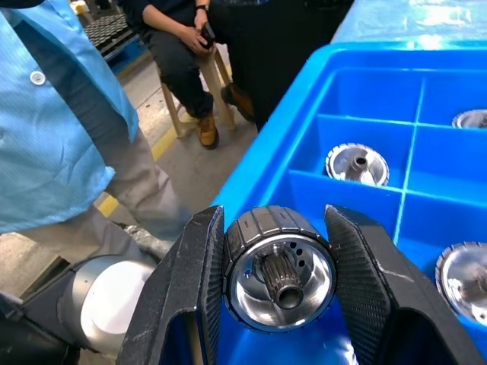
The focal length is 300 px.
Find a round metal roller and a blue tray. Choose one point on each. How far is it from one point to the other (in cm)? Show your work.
Round metal roller: at (279, 273), depth: about 7.9 cm
Blue tray: at (391, 98), depth: about 19.7 cm
Gap in the image plane: about 12.1 cm
Depth gap = 19.7 - 7.9 = 11.8 cm
Total distance = sqrt(gap in the image plane^2 + depth gap^2) = sqrt(12.1^2 + 11.8^2) = 16.9 cm
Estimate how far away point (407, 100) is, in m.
0.19
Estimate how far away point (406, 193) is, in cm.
13.5
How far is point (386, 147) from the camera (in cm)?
17.1
